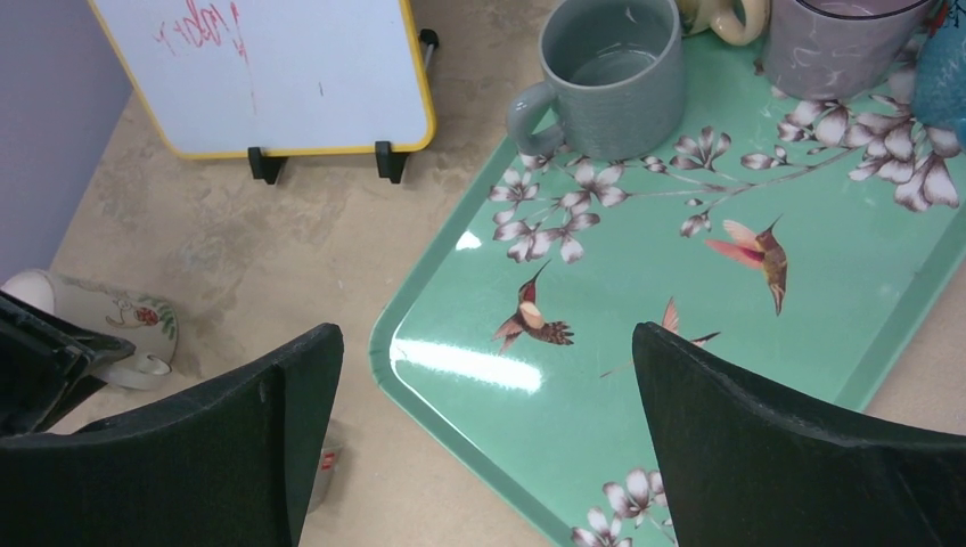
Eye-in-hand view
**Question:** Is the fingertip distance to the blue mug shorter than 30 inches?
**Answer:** Yes.

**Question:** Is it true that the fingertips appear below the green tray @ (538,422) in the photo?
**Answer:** No.

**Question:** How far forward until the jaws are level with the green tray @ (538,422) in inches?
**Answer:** 2.5 inches more.

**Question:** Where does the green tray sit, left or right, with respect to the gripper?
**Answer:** Right, as far as I can tell.

